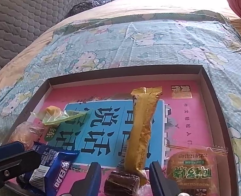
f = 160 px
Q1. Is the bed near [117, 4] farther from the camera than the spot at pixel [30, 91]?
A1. yes

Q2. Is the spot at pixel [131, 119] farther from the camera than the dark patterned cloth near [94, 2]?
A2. no

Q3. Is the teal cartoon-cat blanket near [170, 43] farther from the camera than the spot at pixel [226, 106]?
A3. yes

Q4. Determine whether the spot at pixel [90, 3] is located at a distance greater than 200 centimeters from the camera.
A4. no

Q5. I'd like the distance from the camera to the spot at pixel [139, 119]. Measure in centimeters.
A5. roughly 16.8 centimeters

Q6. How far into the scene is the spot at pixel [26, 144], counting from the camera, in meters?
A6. roughly 0.192 meters

